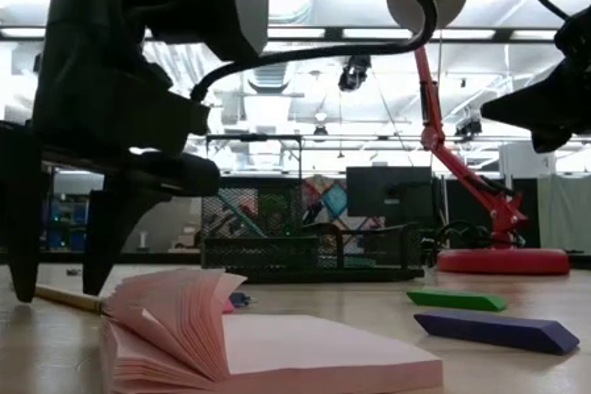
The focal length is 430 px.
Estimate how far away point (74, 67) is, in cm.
22.7
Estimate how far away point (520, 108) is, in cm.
40.5
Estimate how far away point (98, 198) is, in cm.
28.6
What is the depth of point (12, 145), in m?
0.21
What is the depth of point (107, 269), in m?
0.26
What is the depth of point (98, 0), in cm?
24.3
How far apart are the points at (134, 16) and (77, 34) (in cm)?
4.1
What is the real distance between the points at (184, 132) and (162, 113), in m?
0.02
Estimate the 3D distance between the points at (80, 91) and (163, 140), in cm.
4.7
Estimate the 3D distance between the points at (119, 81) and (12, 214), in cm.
10.4
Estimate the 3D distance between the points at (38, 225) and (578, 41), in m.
0.49
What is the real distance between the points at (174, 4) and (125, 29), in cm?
3.9
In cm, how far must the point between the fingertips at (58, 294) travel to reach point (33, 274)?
2.3
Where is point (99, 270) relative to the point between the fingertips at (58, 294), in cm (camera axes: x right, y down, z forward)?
2.0, -1.2, 1.0
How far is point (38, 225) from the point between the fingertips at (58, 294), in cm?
4.5
